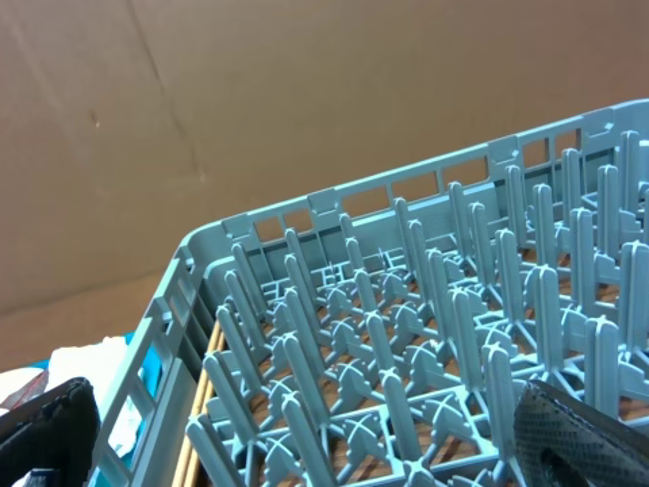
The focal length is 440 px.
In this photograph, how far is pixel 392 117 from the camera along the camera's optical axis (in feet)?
1.860

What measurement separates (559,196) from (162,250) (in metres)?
0.507

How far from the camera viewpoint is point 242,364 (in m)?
0.336

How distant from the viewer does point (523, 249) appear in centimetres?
44.3

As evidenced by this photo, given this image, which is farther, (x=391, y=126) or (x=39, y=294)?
(x=39, y=294)

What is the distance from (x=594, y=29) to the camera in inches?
21.13

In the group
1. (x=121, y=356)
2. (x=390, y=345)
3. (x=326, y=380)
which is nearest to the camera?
(x=390, y=345)

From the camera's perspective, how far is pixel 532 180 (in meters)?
0.456

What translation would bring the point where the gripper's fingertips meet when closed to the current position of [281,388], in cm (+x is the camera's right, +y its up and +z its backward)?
(-2.7, -7.2, -22.4)

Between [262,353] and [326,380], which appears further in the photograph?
[262,353]

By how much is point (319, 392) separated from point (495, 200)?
278 millimetres

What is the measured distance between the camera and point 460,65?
0.545 metres

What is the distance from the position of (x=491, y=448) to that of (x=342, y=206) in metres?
0.314

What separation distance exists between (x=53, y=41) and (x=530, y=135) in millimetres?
546

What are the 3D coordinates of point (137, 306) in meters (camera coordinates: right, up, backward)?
(-0.246, -0.083, -0.565)

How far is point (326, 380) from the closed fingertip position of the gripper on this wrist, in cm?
26.2

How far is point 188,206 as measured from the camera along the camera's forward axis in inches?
23.71

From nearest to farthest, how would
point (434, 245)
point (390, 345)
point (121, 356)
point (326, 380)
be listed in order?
point (390, 345), point (326, 380), point (121, 356), point (434, 245)

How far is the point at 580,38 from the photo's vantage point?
21.27 inches

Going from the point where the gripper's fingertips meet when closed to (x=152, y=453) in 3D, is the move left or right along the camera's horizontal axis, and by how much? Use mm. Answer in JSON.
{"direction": "left", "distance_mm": 102}

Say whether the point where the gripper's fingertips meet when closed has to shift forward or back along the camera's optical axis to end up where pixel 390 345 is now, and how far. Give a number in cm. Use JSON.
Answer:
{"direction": "forward", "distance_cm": 22.3}

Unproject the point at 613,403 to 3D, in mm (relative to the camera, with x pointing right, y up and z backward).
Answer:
(150, -84, -234)

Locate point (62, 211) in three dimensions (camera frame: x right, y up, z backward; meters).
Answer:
(-0.367, 0.045, -0.595)

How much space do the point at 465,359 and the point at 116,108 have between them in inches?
19.77

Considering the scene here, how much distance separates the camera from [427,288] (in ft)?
1.262

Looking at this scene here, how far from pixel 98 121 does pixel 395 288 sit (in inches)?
17.00

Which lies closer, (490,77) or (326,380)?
(326,380)
